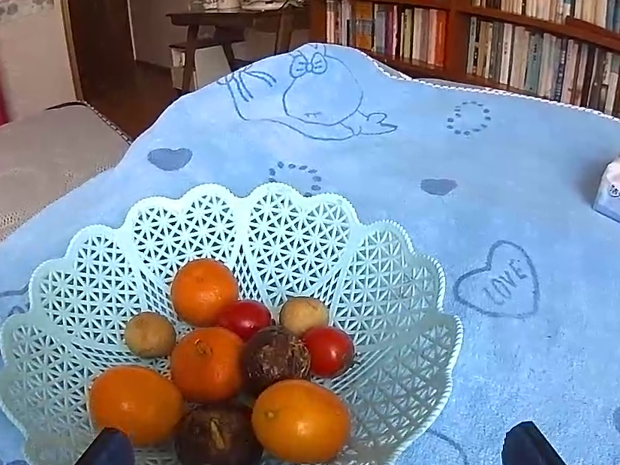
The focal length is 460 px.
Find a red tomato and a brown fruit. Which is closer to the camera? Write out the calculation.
Red tomato: pixel (332, 352), depth ≈ 22.6 cm
Brown fruit: pixel (274, 356), depth ≈ 20.1 cm
Depths: 20.1 < 22.6
Closer to the camera: brown fruit
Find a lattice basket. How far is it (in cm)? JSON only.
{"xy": [286, 244], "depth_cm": 28.7}
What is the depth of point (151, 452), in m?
0.198
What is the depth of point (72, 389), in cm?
20.4
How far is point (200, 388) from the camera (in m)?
0.204
